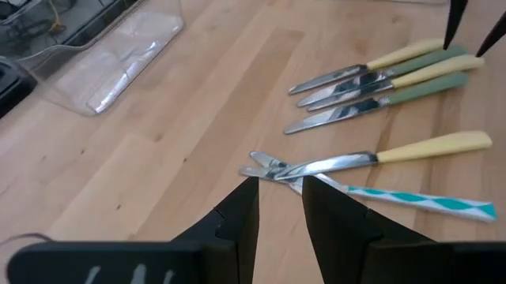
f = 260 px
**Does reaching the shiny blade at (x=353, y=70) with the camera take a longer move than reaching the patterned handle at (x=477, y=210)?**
yes

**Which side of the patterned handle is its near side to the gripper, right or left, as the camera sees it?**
left

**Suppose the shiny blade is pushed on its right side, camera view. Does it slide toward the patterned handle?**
no

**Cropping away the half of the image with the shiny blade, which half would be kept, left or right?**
left

